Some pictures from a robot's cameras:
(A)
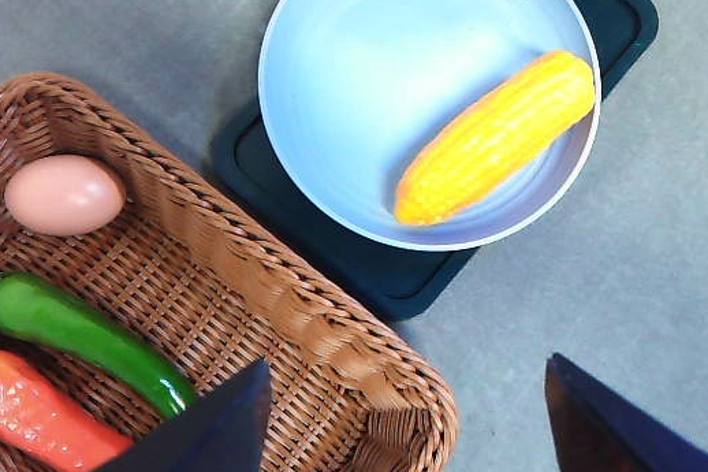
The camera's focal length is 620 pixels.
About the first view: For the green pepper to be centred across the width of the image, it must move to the right.
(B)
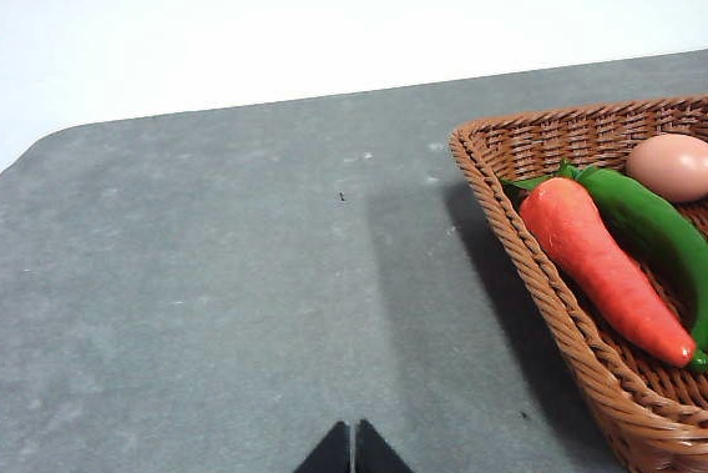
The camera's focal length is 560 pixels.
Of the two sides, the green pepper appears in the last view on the right.
